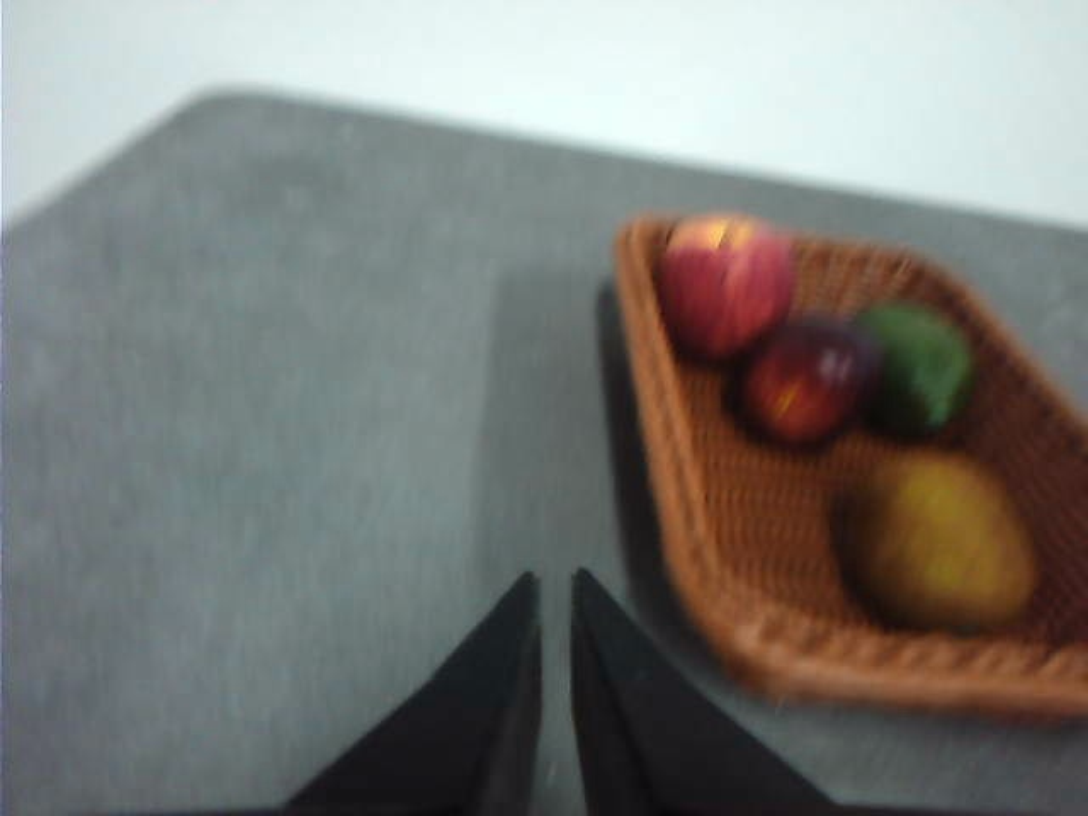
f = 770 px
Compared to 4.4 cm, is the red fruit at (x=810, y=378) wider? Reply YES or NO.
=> YES
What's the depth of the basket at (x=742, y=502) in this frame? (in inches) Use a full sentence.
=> The basket at (x=742, y=502) has a depth from the camera of 12.8 in.
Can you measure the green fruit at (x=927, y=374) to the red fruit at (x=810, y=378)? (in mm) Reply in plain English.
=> Straight-line distance, the green fruit at (x=927, y=374) to the red fruit at (x=810, y=378): 64 mm.
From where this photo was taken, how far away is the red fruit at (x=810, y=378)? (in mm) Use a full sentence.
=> From where the picture was taken, the red fruit at (x=810, y=378) is about 329 mm away.
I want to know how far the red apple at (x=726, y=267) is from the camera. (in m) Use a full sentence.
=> The red apple at (x=726, y=267) is at a depth of 0.366 m.
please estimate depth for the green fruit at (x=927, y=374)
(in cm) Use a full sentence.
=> The depth of the green fruit at (x=927, y=374) is 35.1 cm.
